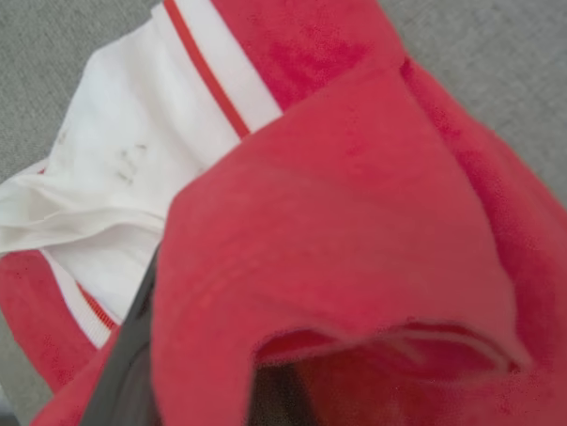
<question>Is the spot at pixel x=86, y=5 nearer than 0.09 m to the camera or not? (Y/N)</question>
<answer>N</answer>
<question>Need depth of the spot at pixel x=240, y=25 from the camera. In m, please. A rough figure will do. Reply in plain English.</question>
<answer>Somewhere near 0.14 m.</answer>
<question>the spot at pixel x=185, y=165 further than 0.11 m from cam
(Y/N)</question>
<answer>Y</answer>
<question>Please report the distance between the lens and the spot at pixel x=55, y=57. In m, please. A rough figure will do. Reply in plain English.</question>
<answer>Depth: 0.16 m.</answer>
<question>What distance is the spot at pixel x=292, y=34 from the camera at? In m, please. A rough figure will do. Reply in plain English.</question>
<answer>Its depth is about 0.14 m.</answer>
